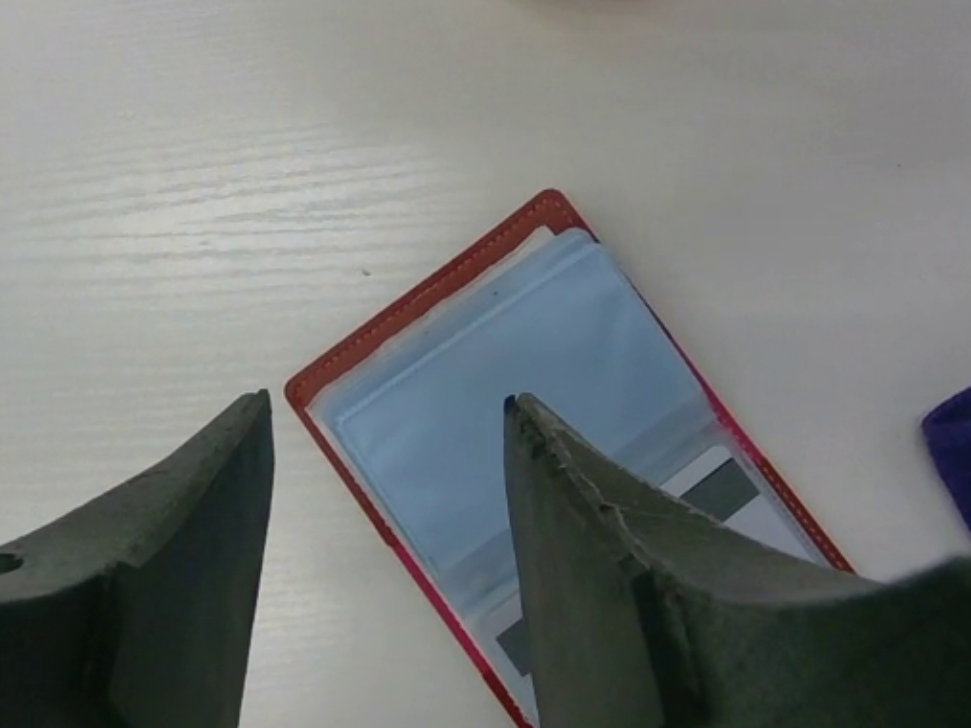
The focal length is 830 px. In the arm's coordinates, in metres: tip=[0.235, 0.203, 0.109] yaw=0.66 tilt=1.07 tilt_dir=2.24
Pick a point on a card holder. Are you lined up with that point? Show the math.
Card holder: pixel (531, 320)
Where the gripper would land if it went straight down: (393, 430)
Error right in the picture ≈ 0.042 m
Error up in the picture ≈ 0.032 m
Picture right, in the arm's axes = (cos(yaw), sin(yaw)) = (cos(0.66), sin(0.66)) = (0.790, 0.613)
Picture up, in the arm's axes = (-sin(yaw), cos(yaw)) = (-0.613, 0.790)
Move = error right × picture right + error up × picture up = 0.042 × (0.790, 0.613) + 0.032 × (-0.613, 0.790) = (0.014, 0.051) m
Goal = tip + move = (0.235, 0.203) + (0.014, 0.051) = (0.249, 0.254) m
Distance to move = √(0.014² + 0.051²) = 0.053 m
Lined up (within 0.02 m)? 0.053 ≥ 0.02, so no
